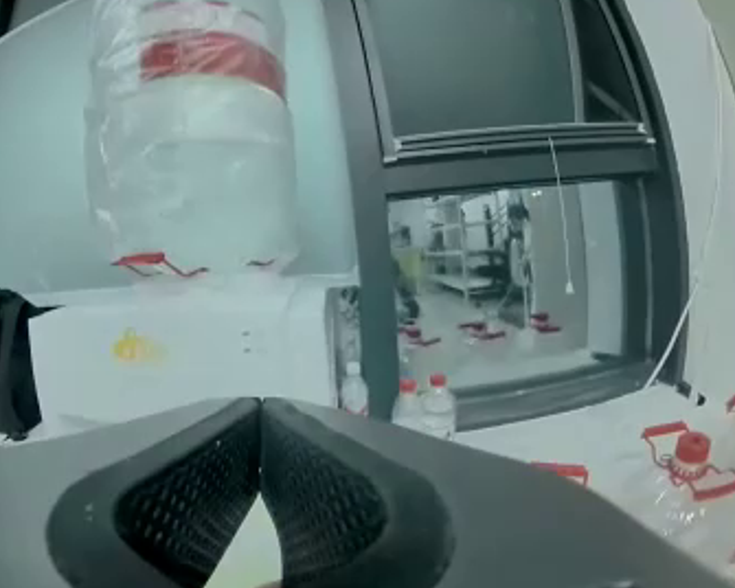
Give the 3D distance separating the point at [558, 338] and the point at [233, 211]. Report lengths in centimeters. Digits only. 116.3
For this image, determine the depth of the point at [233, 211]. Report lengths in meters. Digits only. 0.287
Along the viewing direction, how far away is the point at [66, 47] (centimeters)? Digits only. 68.2
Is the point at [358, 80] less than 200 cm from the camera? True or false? true
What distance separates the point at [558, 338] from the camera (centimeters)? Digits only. 112.9
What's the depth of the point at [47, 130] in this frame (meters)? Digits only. 0.727
